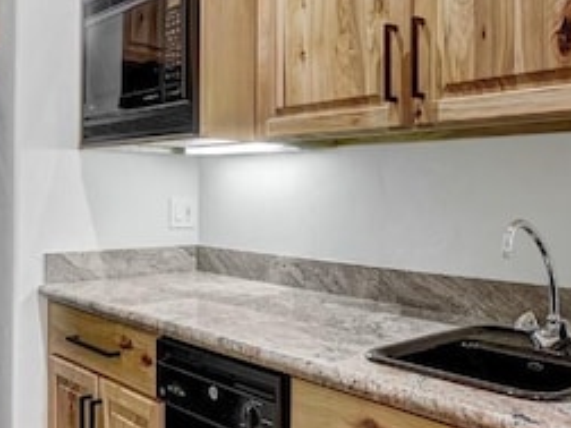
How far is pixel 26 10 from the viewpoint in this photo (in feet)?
7.51

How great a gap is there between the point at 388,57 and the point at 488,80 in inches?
10.1

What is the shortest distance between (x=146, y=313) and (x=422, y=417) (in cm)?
89

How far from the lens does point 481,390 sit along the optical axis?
1.23 m

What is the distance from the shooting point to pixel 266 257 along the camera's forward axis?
2433 millimetres

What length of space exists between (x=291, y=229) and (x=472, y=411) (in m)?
1.27

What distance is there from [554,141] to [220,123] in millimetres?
854

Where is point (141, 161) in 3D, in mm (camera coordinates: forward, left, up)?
(2603, 540, 199)

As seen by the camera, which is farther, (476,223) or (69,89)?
(69,89)

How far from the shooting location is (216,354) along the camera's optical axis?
64.9 inches

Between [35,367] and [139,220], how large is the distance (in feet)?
2.04

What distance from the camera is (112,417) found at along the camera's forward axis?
2.01m

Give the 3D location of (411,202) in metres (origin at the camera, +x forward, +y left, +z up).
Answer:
(1.98, -0.35, 0.04)

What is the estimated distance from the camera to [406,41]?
5.13ft

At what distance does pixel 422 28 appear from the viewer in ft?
5.04

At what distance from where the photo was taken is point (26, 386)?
7.75 ft

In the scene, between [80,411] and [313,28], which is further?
[80,411]

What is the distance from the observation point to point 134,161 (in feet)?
8.49

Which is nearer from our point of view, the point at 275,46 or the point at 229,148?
the point at 275,46

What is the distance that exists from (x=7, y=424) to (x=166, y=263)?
76cm

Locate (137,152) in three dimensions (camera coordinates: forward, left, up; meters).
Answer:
(2.59, 0.55, 0.23)
